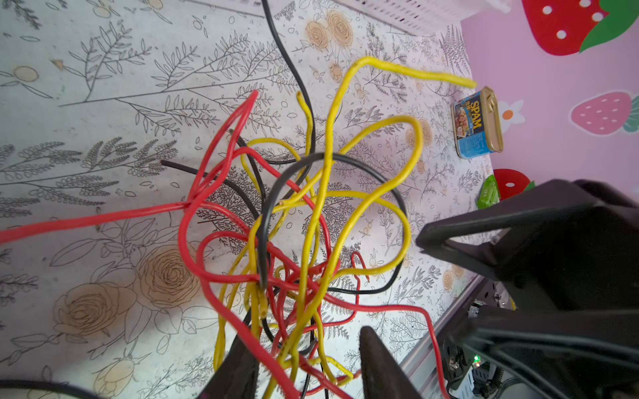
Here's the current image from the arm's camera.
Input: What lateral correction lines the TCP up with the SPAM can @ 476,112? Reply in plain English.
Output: To line the gripper up with the SPAM can @ 476,112, it needs to move 10.8 in right.
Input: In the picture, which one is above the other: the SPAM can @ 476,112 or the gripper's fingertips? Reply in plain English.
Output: In the picture, the SPAM can @ 476,112 is above the gripper's fingertips.
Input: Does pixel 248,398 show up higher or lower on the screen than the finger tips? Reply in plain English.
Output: Pixel 248,398 is lower in the frame.
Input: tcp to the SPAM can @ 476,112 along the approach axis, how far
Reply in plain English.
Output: Looking down the gripper's axis, the fingertips are behind the SPAM can @ 476,112 by 12.9 in.
